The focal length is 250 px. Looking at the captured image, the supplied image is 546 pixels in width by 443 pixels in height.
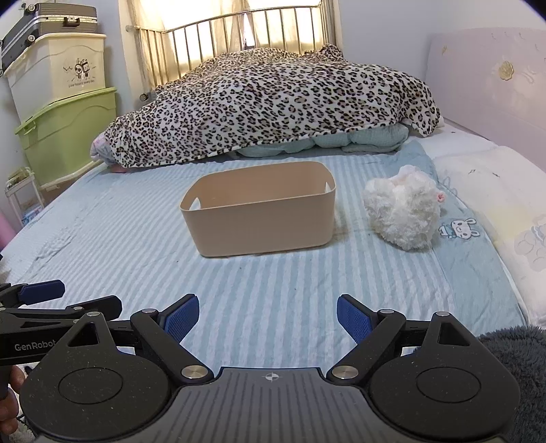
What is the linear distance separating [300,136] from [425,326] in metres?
0.904

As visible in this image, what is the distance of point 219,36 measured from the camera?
1.626 meters

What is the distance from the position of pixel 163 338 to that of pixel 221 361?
28.7 cm

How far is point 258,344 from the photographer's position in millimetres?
340

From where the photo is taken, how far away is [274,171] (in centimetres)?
59.3

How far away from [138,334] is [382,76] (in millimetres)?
1005

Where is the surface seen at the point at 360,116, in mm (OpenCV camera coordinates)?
(313, -440, 802)

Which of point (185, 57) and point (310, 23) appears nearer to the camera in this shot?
point (310, 23)

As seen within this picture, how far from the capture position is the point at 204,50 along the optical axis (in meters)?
1.707

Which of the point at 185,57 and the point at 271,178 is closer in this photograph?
the point at 271,178

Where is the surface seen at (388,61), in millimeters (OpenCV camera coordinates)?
(705, -1084, 1151)

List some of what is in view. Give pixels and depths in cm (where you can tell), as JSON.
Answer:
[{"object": "fluffy white plush toy", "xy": [403, 211], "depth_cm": 42.6}, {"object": "dark grey plush fabric", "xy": [515, 361]}]

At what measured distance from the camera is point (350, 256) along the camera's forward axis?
1.508 feet

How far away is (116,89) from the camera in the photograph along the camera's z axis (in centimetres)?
133.7

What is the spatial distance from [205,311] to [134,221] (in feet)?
1.390

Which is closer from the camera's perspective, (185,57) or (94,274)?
(94,274)

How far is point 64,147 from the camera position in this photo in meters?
0.966

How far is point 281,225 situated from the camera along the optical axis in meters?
0.449
